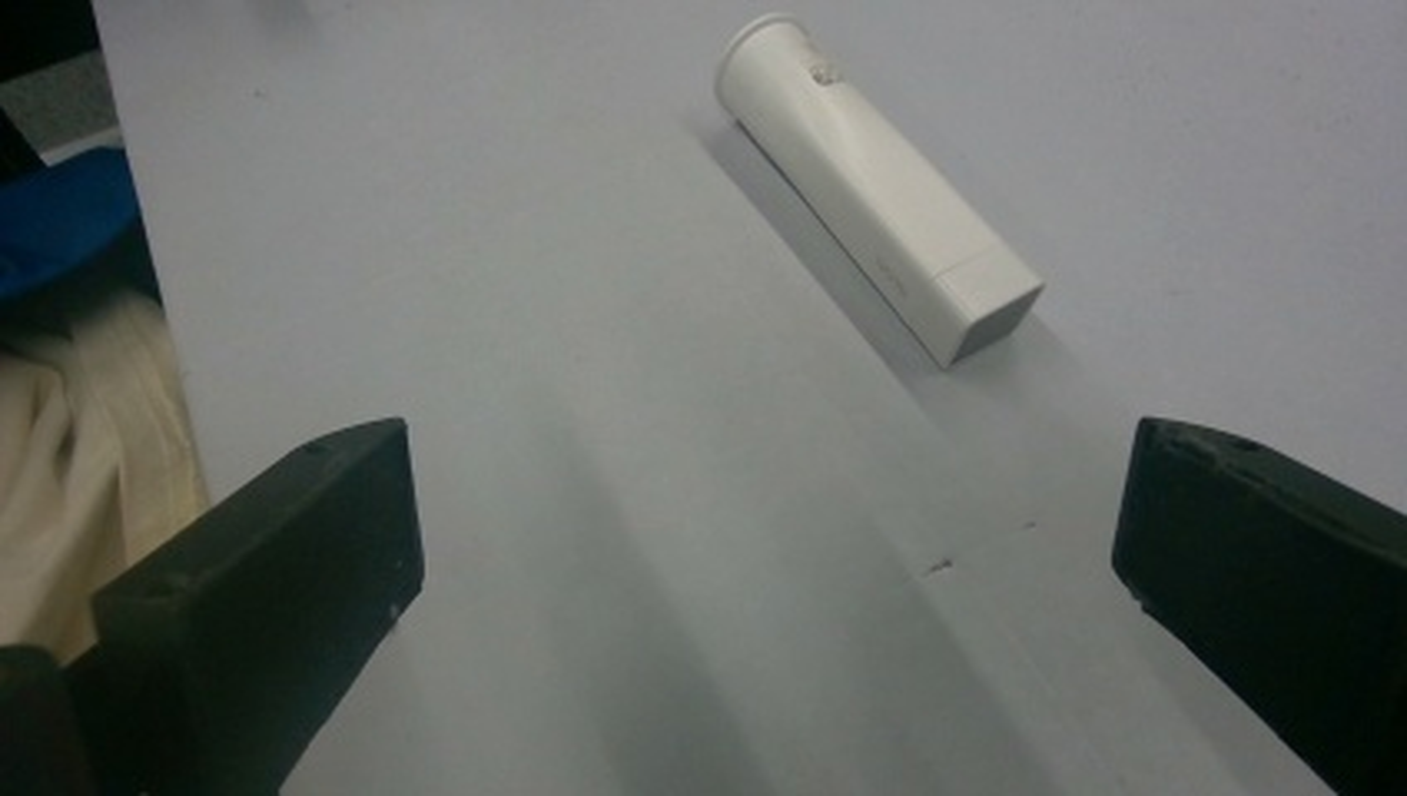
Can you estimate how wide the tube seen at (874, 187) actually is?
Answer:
Probably around 2.5 cm.
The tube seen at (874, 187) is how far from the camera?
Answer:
14.6 cm.
